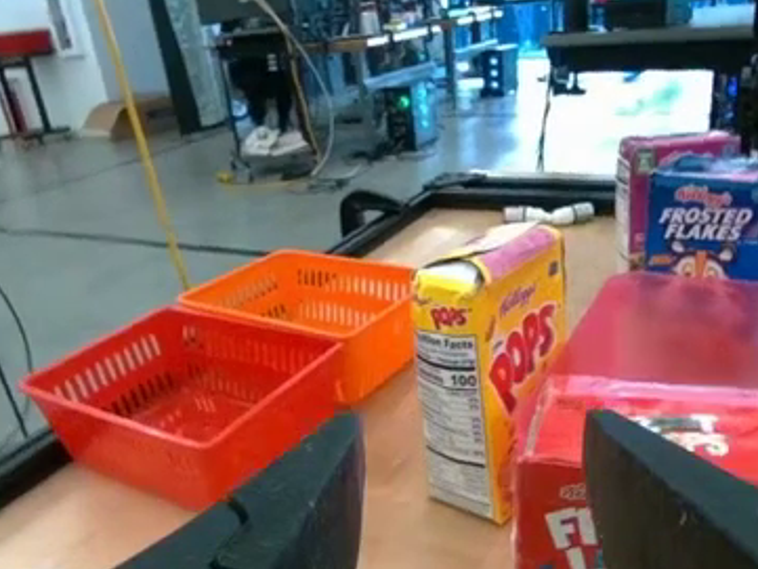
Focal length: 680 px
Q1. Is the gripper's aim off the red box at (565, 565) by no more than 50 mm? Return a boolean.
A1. false

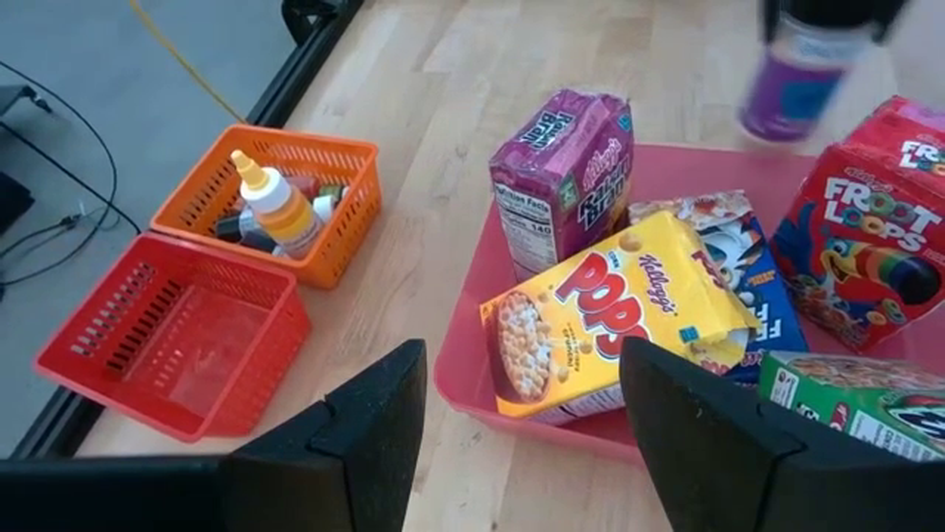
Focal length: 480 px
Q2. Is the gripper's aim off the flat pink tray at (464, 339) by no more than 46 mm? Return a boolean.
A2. false

